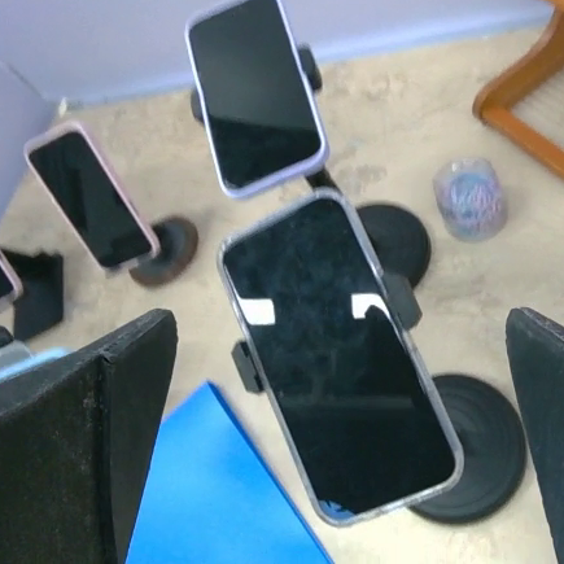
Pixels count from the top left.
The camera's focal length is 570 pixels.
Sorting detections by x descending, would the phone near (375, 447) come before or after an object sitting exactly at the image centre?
before
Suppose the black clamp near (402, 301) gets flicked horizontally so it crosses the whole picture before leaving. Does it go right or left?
left
